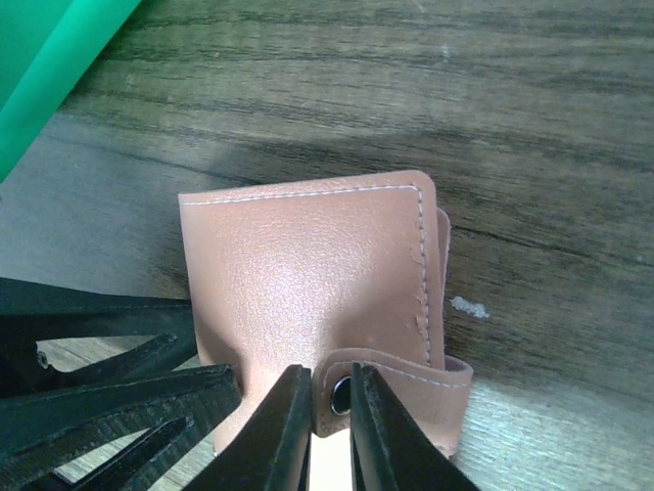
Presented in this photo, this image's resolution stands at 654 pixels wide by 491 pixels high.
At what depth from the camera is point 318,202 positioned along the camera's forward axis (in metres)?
0.096

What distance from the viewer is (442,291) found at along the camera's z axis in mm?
95

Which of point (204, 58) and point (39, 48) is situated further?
point (204, 58)

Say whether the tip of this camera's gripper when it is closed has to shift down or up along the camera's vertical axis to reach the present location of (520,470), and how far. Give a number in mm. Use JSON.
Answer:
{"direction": "down", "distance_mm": 26}

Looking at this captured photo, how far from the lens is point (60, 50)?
0.101 metres

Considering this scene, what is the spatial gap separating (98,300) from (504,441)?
12.3 centimetres

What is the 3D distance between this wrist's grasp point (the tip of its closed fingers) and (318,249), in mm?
34

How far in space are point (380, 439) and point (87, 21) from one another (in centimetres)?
11.3

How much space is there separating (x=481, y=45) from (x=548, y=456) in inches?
4.08

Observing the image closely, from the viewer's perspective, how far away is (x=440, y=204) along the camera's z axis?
101 mm

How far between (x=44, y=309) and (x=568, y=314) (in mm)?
138

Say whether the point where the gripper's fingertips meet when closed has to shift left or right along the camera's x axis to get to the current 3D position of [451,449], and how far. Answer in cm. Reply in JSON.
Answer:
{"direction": "right", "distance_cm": 2.9}

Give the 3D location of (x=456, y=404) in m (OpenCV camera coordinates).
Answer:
(0.032, 0.039, 0.097)

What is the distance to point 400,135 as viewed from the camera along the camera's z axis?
0.332 feet

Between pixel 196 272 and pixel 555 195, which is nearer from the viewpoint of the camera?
pixel 555 195

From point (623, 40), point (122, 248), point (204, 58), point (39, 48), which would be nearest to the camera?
point (623, 40)

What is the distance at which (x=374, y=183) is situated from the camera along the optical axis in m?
0.090

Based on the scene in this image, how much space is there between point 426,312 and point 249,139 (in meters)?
0.072

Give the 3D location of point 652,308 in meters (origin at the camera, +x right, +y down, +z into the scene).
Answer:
(0.072, 0.014, 0.086)

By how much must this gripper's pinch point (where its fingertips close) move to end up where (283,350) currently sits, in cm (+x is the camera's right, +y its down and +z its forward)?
(-1.3, -0.6, 1.3)

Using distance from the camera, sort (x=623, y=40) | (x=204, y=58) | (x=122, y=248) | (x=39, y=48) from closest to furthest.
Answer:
(x=623, y=40)
(x=39, y=48)
(x=204, y=58)
(x=122, y=248)

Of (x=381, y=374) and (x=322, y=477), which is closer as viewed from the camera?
(x=381, y=374)

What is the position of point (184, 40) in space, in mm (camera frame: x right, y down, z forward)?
(-43, -63, 122)

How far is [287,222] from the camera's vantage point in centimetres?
10.0

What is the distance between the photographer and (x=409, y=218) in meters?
0.088

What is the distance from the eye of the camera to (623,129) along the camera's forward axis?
0.082 meters
